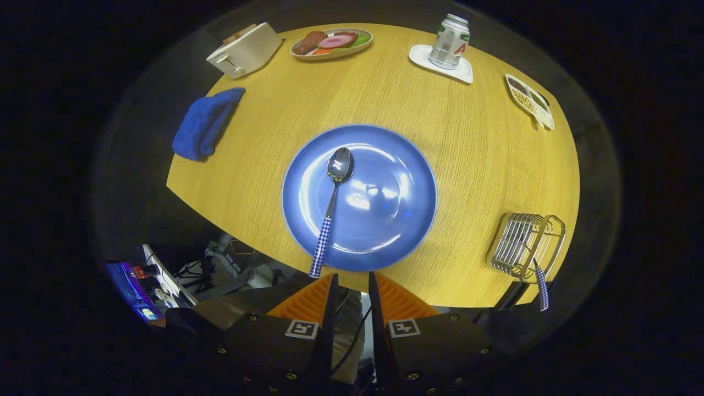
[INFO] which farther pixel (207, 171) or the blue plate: pixel (207, 171)
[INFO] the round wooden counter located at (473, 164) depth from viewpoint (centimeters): 23
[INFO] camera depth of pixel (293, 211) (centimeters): 24
